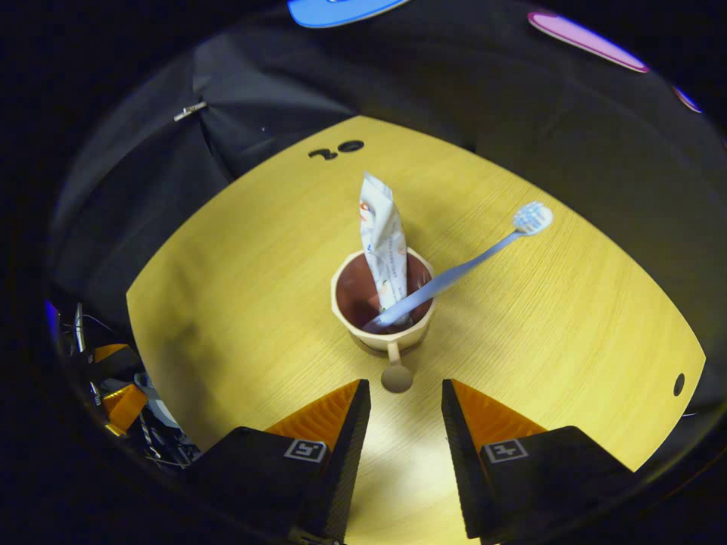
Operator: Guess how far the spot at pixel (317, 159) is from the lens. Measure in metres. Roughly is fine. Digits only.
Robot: 0.45
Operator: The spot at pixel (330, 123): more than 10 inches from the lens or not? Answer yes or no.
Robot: yes
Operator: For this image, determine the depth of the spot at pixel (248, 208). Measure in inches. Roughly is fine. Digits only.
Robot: 16
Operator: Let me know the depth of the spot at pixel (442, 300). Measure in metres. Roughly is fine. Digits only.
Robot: 0.26
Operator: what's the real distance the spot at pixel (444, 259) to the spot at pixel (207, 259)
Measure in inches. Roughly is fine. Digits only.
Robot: 16
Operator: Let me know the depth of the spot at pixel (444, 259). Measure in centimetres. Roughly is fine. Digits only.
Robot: 28
